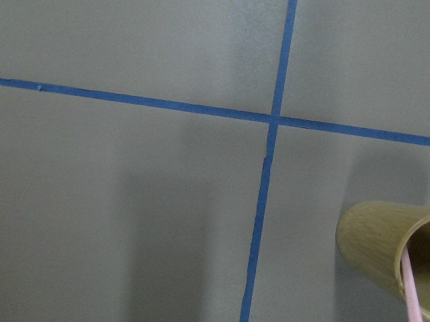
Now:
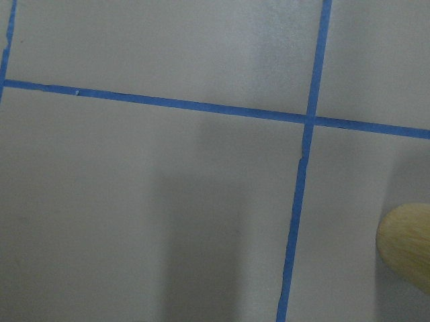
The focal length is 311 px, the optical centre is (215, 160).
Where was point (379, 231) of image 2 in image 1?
[338, 228]
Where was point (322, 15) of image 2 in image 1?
[287, 18]
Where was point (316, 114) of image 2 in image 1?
[281, 114]
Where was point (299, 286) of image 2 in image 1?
[263, 282]
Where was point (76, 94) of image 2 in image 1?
[39, 89]
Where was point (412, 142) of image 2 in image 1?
[370, 142]
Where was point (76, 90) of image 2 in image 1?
[38, 85]
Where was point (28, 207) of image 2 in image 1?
out of view
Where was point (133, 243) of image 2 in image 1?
[97, 243]
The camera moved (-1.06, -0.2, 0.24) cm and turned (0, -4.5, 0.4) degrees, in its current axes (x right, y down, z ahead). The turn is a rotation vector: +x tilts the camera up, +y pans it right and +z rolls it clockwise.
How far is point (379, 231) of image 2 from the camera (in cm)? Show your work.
In image 1: (338, 228)
Lens distortion: small
With the camera's turn undone = (338, 228) rotated by (0, 4.5, -0.4) degrees = (368, 229)
Disparity in x = 368 - 379 = -11 px
Pixels from centre = 368 - 215 = 153 px
Depth = (focal length × move right - pixels from centre × move ahead) / disparity = (311 × (-1.06) - 153 × 0.24) / (-11) = (-329.66 - 36.72) / (-11) = -366.38 / (-11) = 33.3 cm
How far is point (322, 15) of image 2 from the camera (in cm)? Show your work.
In image 1: (287, 18)
Lens distortion: small
With the camera's turn undone = (287, 18) rotated by (0, 4.5, -0.4) degrees = (312, 14)
Disparity in x = 312 - 322 = -10 px
Pixels from centre = 312 - 215 = 97 px
Depth = (focal length × move right - pixels from centre × move ahead) / disparity = (311 × (-1.06) - 97 × 0.24) / (-10) = (-329.66 - 23.28) / (-10) = -352.94 / (-10) = 35.3 cm
